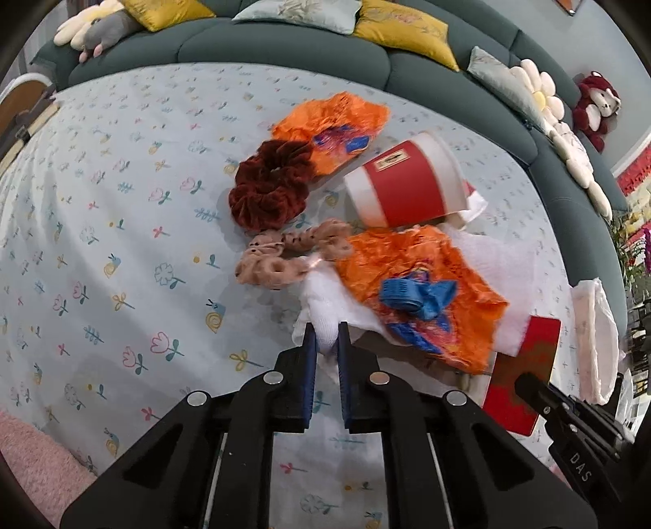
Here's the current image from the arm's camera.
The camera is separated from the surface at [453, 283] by 15.2 centimetres.
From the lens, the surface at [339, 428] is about 13.7 centimetres away.
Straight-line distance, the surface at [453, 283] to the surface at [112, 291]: 24.4 centimetres.
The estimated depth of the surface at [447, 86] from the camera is 60.9 centimetres.
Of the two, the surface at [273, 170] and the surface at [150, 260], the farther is the surface at [273, 170].
